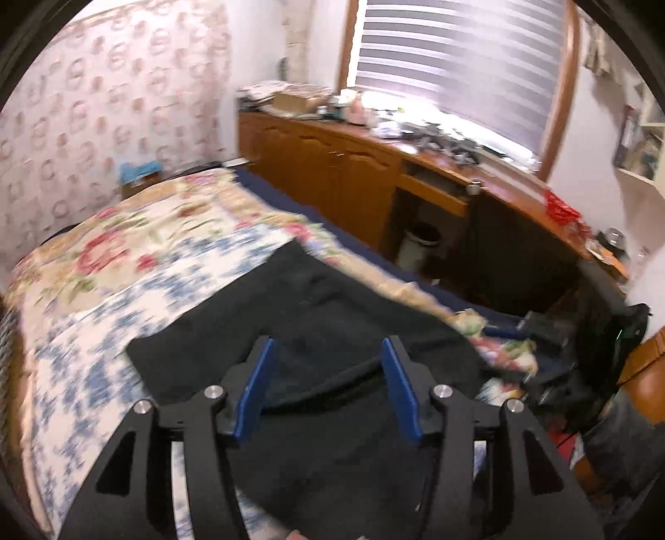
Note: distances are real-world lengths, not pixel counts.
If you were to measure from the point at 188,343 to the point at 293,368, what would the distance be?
4.77 inches

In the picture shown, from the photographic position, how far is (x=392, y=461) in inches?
7.29

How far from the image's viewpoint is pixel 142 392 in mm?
199

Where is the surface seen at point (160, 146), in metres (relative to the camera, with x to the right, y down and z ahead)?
(-1.271, -0.971, 1.415)

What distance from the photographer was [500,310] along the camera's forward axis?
0.752 metres

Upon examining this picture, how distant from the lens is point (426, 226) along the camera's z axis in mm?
1600

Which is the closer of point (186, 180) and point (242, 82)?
point (186, 180)

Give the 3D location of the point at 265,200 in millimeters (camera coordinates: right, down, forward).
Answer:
(-283, -330, 1067)

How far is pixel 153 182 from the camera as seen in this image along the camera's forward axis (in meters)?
1.359

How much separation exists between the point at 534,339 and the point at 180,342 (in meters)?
0.398

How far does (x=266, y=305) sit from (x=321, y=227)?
699mm

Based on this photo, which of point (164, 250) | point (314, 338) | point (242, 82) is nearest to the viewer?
point (314, 338)

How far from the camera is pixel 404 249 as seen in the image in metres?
1.585

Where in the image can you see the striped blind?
[457,54]

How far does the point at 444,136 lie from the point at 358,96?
60.3cm

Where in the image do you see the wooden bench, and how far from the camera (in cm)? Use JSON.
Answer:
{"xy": [374, 166], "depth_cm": 123.2}

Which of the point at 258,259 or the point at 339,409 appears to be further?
the point at 258,259

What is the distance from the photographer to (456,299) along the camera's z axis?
0.753 metres

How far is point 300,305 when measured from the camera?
0.977ft
